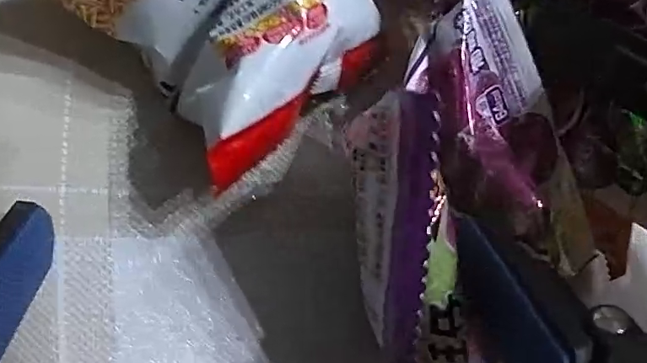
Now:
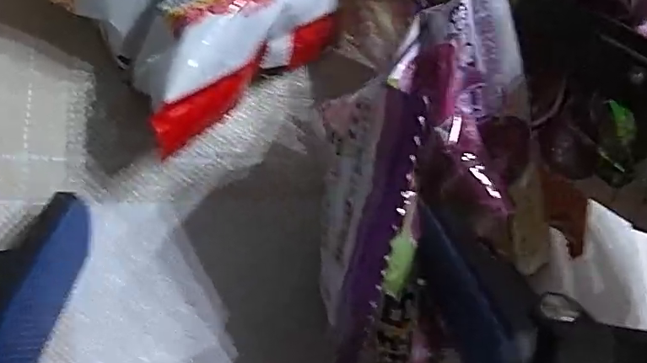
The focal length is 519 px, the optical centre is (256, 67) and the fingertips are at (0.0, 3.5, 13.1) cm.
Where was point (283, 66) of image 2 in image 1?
[331, 91]
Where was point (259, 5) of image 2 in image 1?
[314, 31]
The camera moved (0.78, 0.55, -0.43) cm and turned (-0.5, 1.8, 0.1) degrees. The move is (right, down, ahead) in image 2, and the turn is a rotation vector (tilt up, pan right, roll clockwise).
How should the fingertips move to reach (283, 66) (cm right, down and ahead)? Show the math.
Match in image 1: (331, 91)
Lens distortion: small
With the camera's turn undone = (331, 91) rotated by (0.5, -1.8, -0.1) degrees = (314, 86)
Parallax in x = 314 − 283 = 31 px
Pixels from centre = 314 − 256 = 58 px
Depth = (focal length × move right − pixels from centre × move ahead) / parallax = (519 × 0.78 − 58 × (-0.43)) / 31 = (404.82 − (-24.94)) / 31 = 429.76 / 31 = 13.9 cm
Right of the camera = (x − centre x) × depth / focal length = (283 − 256) × 13.9 / 519 = 0.7 cm
Down from the camera = (y − centre y) × depth / focal length = (66 − 67) × 13.9 / 519 = 0.0 cm
From the fingertips = (right, down, depth) − fingertips = (0.7, 0.0, 13.9) − (0.0, 3.5, 13.1) = (0.7, -3.5, 0.8) cm
Is that point where the fingertips would close? no
